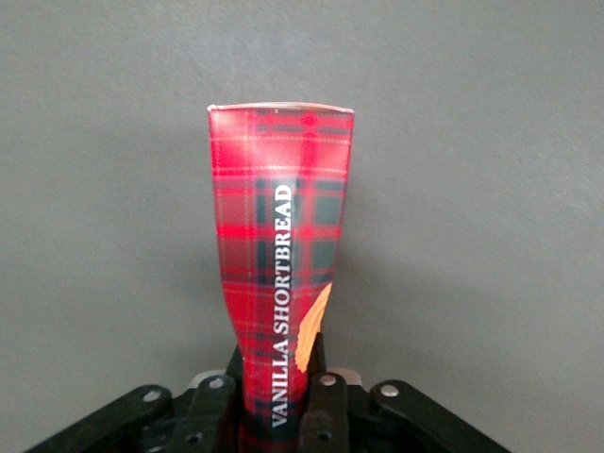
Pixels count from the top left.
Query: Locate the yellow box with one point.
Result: Not found
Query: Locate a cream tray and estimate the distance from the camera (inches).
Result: Not found
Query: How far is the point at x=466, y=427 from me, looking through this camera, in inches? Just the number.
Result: 3.6
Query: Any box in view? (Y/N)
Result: Y
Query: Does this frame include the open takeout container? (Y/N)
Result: N
